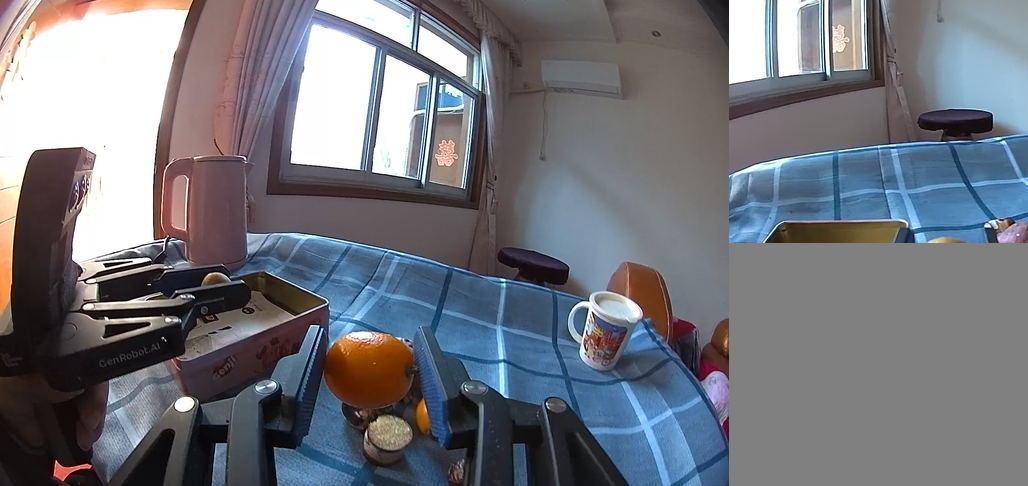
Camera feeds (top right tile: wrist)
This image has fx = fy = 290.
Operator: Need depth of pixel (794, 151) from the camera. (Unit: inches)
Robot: 60.7 inches.
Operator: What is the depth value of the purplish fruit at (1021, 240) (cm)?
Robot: 21.3 centimeters.
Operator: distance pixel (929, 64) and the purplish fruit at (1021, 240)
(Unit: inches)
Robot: 99.4 inches.
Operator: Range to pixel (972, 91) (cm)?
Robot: 249.9 centimeters.
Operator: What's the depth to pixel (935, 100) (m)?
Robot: 2.665 meters.
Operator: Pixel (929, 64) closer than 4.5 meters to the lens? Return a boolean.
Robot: True
